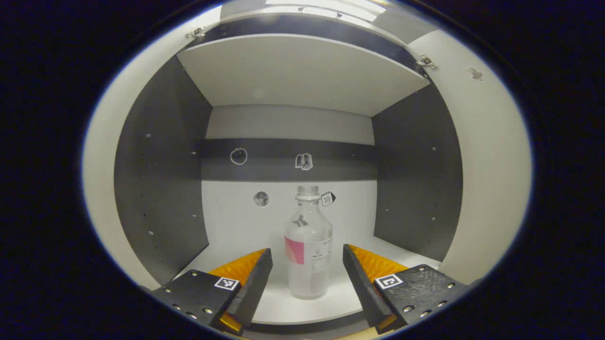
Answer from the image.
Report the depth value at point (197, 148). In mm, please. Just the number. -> 291
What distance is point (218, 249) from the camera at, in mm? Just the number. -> 305
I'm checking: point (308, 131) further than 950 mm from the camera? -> Nope.
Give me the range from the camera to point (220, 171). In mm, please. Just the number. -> 329
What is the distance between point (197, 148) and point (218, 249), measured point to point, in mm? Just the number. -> 299
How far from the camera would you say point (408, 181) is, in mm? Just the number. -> 310
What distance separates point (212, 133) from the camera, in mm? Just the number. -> 330
